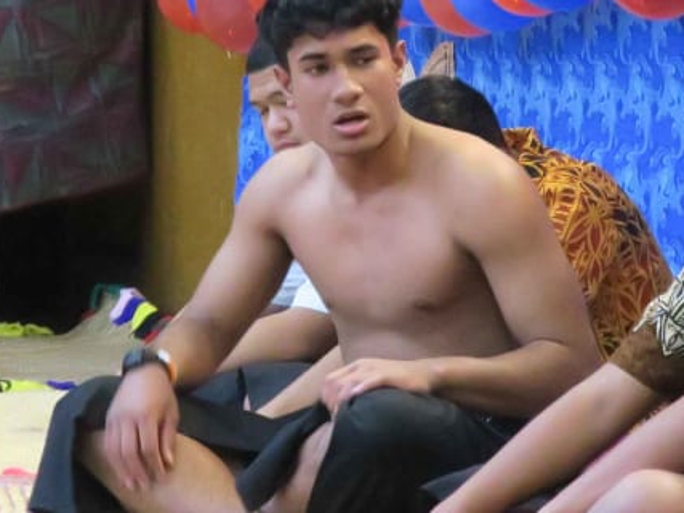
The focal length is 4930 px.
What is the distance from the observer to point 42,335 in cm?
1458

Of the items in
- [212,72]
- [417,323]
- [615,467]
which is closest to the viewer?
[615,467]

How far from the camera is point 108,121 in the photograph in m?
14.8

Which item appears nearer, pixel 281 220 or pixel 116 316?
pixel 281 220

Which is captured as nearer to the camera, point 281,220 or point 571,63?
point 281,220

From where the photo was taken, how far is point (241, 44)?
38.6 ft

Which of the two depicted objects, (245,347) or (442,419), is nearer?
(442,419)

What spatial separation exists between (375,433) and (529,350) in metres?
0.27

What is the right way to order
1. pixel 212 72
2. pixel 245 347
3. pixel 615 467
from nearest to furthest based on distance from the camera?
pixel 615 467
pixel 245 347
pixel 212 72

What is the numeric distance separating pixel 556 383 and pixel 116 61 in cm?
799

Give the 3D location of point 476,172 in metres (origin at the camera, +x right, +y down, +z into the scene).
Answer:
(0.19, -0.12, 7.09)

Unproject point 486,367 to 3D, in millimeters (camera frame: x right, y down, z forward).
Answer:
(202, 156, 6923)

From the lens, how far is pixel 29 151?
573 inches

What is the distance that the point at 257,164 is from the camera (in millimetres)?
13117

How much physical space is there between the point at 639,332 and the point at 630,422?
0.38 ft

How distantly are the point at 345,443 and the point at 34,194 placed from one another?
773 centimetres

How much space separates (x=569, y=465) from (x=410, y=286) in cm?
92

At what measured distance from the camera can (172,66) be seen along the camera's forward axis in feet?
48.1

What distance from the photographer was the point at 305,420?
7.24 metres

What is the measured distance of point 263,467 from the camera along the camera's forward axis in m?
7.14

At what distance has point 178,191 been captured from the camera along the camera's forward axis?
14.7 meters

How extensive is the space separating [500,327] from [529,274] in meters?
0.23

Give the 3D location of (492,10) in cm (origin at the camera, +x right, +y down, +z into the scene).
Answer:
(29, -47, 940)
